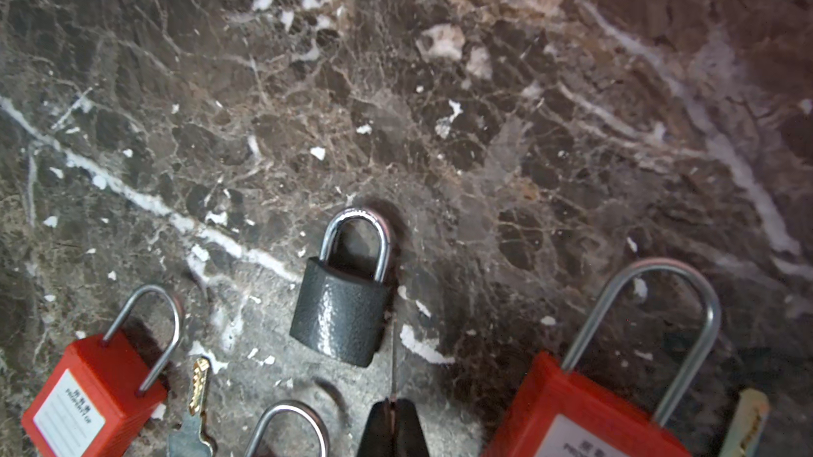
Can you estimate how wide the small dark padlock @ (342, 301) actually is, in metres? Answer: 0.031 metres.
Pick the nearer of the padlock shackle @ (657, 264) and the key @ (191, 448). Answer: The padlock shackle.
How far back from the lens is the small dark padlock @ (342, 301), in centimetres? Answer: 11.5 centimetres.
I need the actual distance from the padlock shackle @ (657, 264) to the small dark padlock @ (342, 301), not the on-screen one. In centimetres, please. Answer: 10.0 centimetres.
